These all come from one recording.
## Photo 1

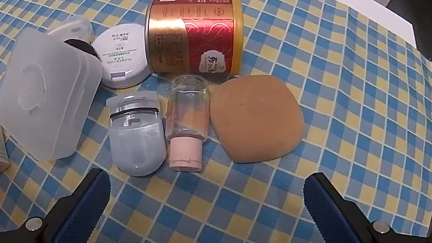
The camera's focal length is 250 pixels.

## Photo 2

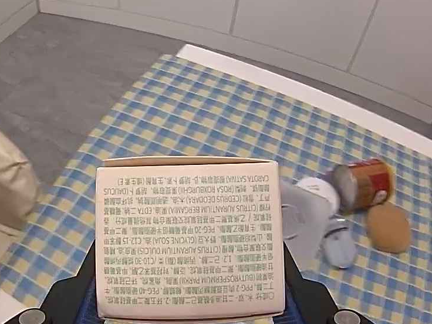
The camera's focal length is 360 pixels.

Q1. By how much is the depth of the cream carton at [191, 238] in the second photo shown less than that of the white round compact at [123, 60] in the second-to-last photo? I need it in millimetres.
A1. 86 mm

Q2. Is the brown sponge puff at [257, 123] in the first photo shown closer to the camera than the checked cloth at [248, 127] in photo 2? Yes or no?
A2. Yes

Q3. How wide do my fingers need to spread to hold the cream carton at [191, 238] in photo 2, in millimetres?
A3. 48 mm

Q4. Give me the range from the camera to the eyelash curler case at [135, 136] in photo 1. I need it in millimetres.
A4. 151 mm

